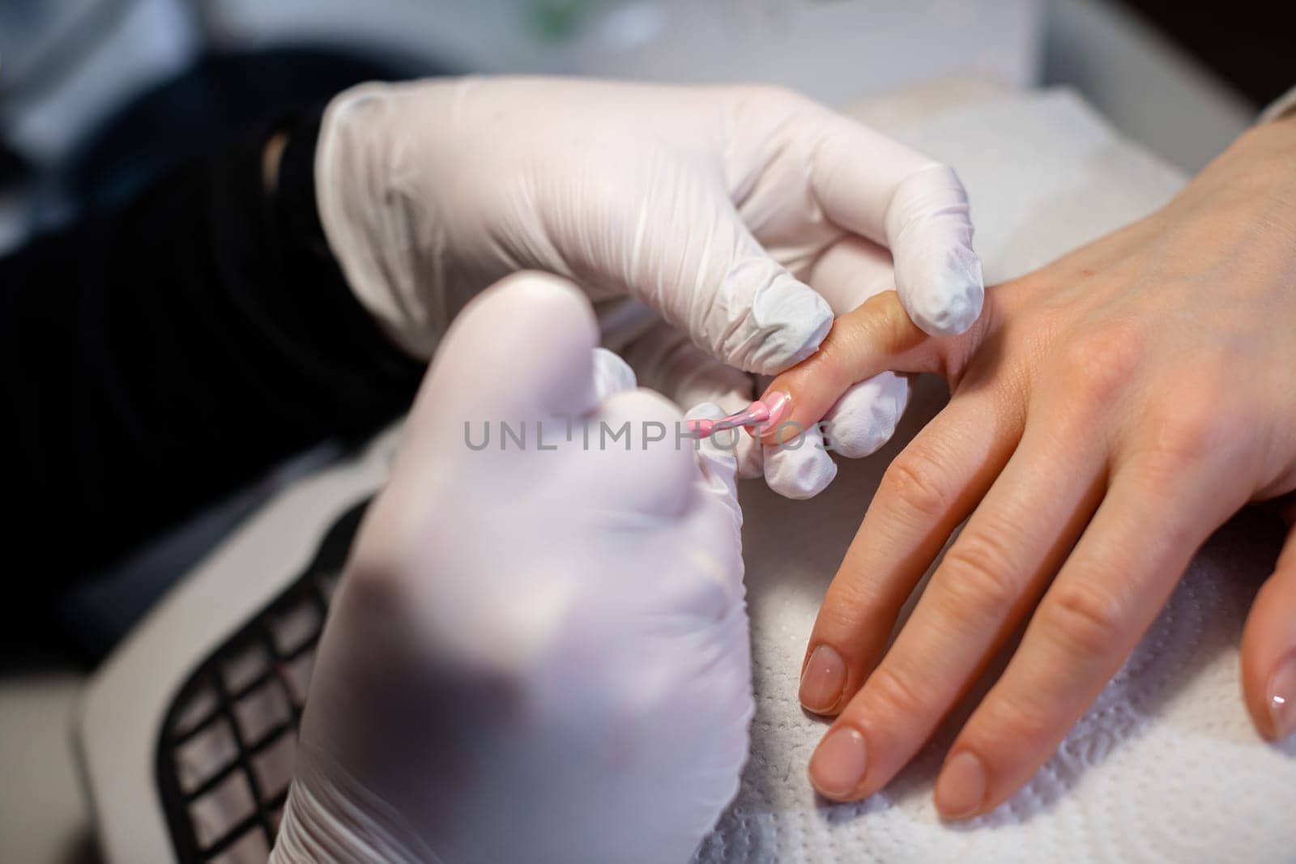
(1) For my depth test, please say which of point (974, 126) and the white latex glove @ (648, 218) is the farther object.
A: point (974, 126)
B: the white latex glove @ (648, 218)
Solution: A
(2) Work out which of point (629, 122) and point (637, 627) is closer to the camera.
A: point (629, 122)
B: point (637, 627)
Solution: B
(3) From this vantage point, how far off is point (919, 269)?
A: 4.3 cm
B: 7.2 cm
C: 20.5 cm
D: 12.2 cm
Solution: C
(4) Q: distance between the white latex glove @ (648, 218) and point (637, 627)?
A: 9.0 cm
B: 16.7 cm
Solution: A
